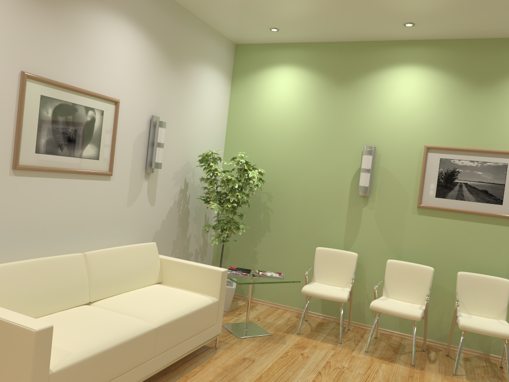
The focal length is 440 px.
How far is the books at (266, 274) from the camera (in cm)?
462.3
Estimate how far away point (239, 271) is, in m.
4.553
